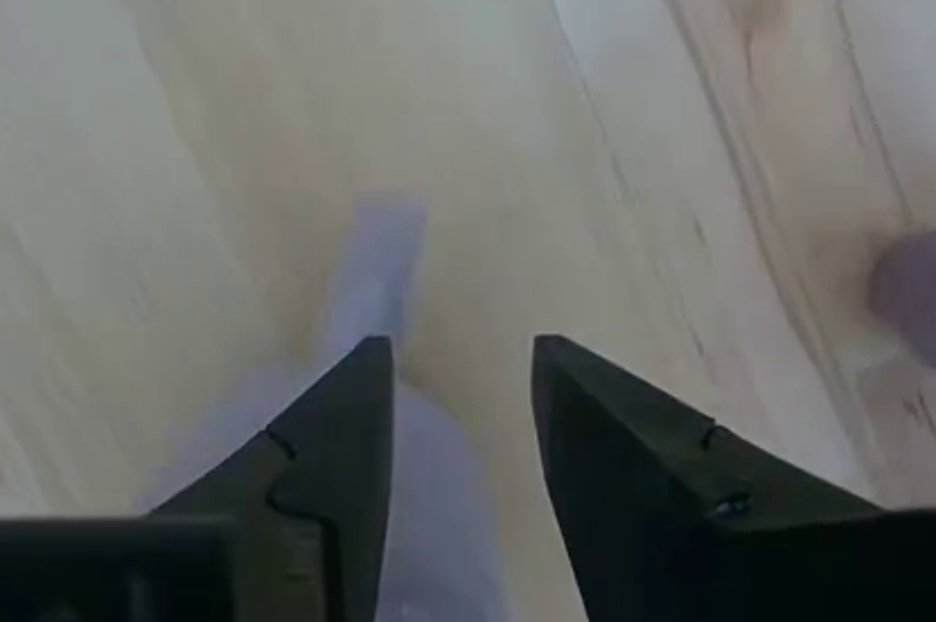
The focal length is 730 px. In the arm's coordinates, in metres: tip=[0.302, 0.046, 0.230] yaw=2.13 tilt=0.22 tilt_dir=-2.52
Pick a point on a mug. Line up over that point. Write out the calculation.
Mug: pixel (389, 287)
Going straight down, the gripper lands at: (436, 255)
Gap right in the image: about -0.013 m
Gap up in the image: about -0.010 m
Image right, in the arm's axes = (cos(yaw), sin(yaw)) = (cos(2.13), sin(2.13)) = (-0.531, 0.848)
Image up, in the arm's axes = (-sin(yaw), cos(yaw)) = (-0.848, -0.531)
Move = gap right * image right + gap up * image up = -0.013 * (-0.531, 0.848) + (-0.010) * (-0.848, -0.531) = (0.015, -0.006) m
New position = tip + move = (0.302, 0.046) + (0.015, -0.006) = (0.317, 0.040) m
Length of the move = sqrt(0.015^2 + (-0.006)^2) = 0.016 m
Lined up to begin with (within 0.02 m)? 0.016 < 0.02, so yes
